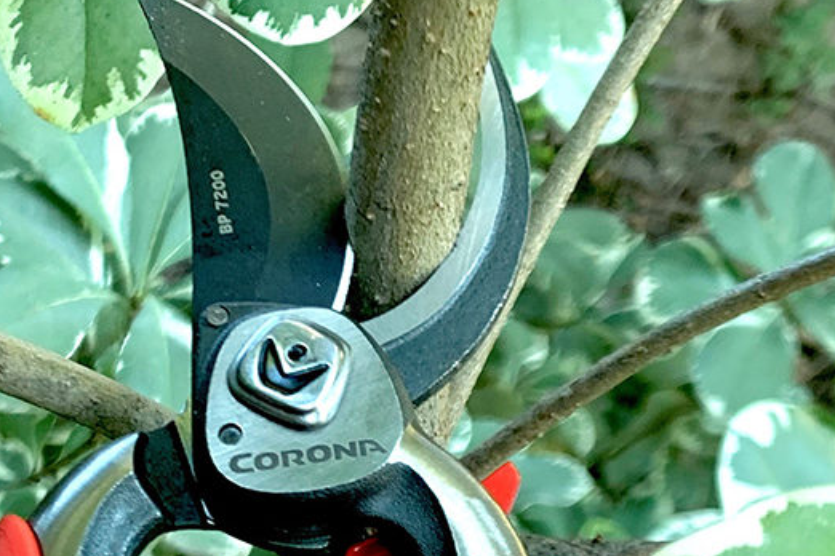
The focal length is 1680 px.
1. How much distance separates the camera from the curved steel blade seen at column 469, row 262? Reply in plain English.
The camera is 32.2 cm from the curved steel blade seen at column 469, row 262.
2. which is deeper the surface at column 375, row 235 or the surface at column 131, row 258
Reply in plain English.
the surface at column 131, row 258
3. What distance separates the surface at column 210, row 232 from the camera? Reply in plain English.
Maybe 32.8 cm.
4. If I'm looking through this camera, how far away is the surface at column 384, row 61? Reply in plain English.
Roughly 29.7 cm from the viewpoint.
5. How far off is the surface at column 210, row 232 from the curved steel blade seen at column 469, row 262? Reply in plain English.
It comes to 5.1 cm.
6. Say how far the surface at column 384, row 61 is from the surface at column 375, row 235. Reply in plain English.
Approximately 3.6 cm.
